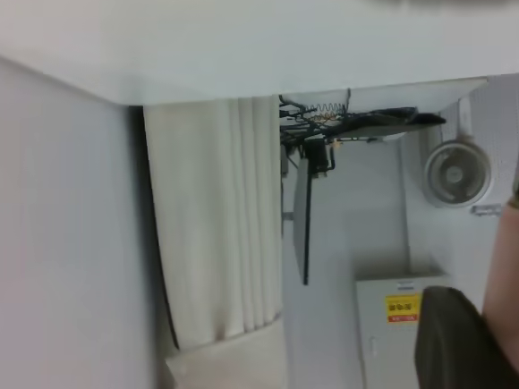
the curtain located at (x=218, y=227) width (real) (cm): 18
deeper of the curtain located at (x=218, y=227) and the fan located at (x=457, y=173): fan
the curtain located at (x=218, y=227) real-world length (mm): 318
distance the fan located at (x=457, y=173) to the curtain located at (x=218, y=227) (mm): 2107
